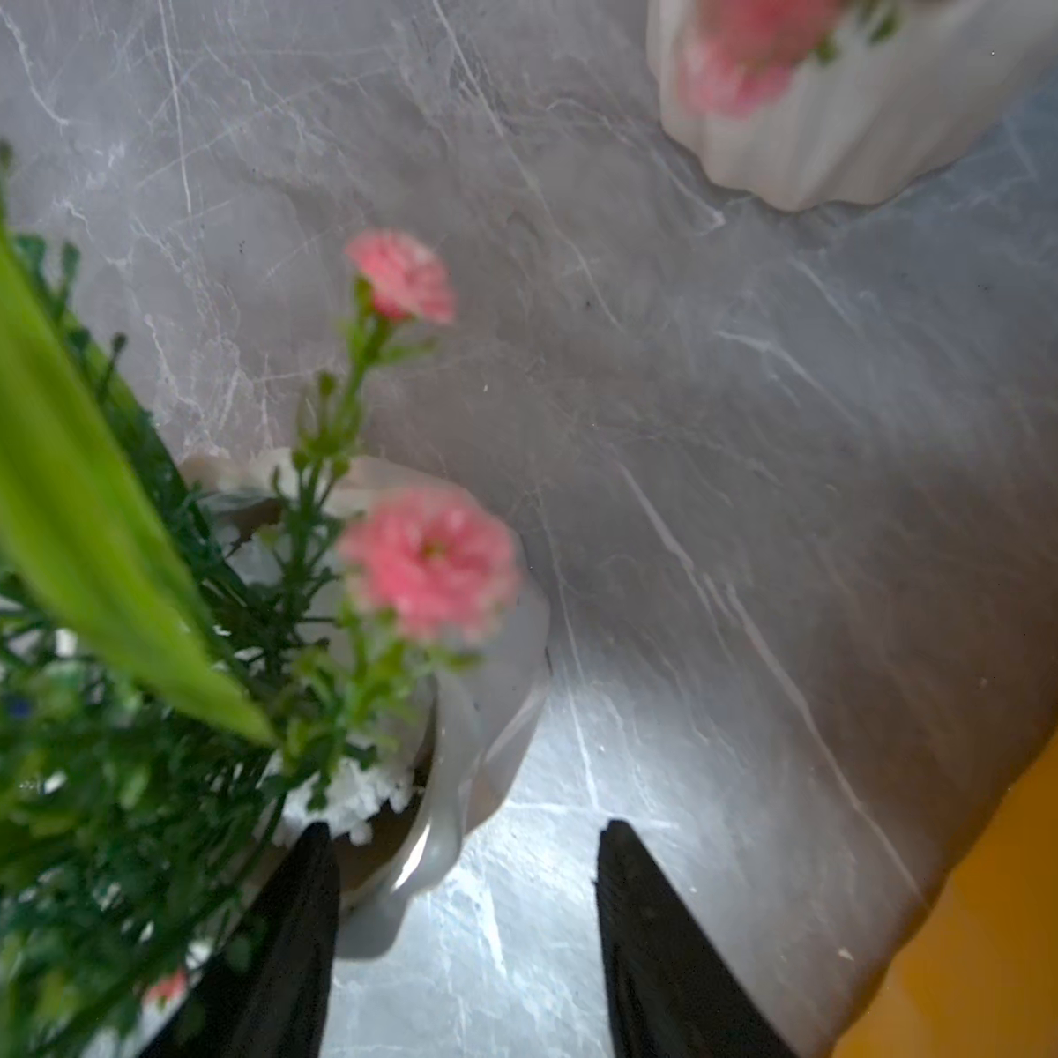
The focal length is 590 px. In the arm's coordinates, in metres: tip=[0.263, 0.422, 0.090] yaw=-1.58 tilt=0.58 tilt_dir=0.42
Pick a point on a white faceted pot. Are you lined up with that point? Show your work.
White faceted pot: pixel (878, 115)
Spot straight below the gripper: (542, 728)
Offset right in the image ≈ 0.075 m
Offset up in the image ≈ 0.130 m
Image right, in the arm's axes = (cos(yaw), sin(yaw)) = (cos(-1.58), sin(-1.58)) = (-0.009, -1.000)
Image up, in the arm's axes = (-sin(yaw), cos(yaw)) = (1.000, -0.009)
Move = offset right · image right + offset up · image up = 0.075 · (-0.009, -1.000) + 0.130 · (1.000, -0.009) = (0.129, -0.076) m
Target = tip + move = (0.263, 0.422) + (0.129, -0.076) = (0.392, 0.346) m
Distance to move = √(0.129² + (-0.076)²) = 0.150 m
Lined up (within 0.02 m)? 0.150 ≥ 0.02, so no
